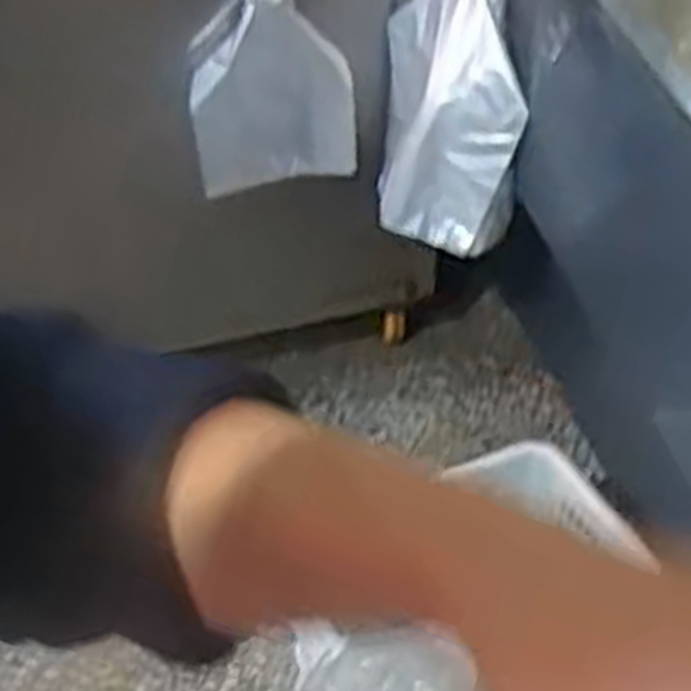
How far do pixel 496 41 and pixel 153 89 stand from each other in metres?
0.415

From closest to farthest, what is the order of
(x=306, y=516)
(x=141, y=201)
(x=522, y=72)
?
(x=306, y=516)
(x=522, y=72)
(x=141, y=201)

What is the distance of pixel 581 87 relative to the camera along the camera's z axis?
1362mm

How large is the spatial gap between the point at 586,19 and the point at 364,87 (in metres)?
0.391

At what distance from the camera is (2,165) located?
1.532 metres

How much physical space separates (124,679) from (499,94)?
2.895 feet

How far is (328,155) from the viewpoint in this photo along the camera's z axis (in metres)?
1.597

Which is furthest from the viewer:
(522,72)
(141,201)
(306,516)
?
(141,201)

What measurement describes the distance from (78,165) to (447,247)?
0.459 metres

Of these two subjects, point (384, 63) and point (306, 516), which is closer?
point (306, 516)

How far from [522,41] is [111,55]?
1.588 ft

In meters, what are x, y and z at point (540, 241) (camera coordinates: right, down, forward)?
(0.254, -0.132, 1.586)

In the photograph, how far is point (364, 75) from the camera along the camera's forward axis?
5.175ft

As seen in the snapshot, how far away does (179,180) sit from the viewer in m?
1.576

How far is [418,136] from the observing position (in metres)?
1.517

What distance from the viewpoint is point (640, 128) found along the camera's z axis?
1345 mm

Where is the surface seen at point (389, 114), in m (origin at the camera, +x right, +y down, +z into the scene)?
(0.059, -0.288, 1.590)

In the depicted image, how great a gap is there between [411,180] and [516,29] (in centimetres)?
22.2

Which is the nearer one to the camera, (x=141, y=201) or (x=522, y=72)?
(x=522, y=72)

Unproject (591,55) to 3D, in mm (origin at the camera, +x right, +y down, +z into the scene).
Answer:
(260, -302, 1309)

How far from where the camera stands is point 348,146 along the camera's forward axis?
1.596 metres

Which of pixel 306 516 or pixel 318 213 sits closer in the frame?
pixel 306 516

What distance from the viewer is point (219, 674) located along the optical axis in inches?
63.02
